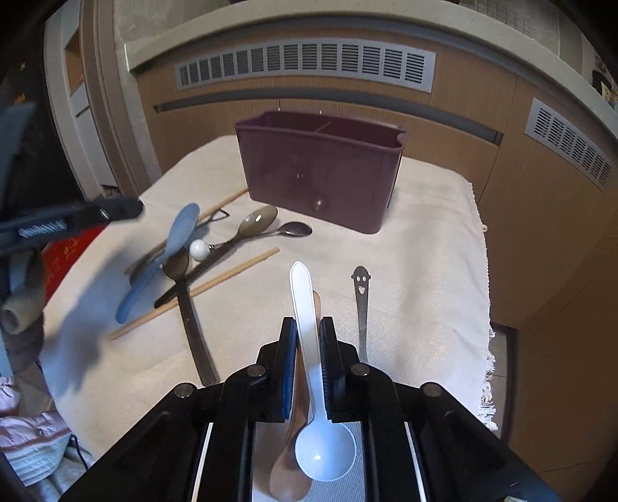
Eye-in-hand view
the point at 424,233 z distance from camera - 248 mm.
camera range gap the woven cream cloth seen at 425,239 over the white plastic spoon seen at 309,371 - 117 mm.
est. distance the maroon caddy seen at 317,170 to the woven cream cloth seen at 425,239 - 139 mm.
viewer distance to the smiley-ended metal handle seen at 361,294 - 206 mm.
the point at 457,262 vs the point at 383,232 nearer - The point at 457,262.
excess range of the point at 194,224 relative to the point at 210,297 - 36 mm.
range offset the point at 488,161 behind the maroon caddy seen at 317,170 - 92 mm.
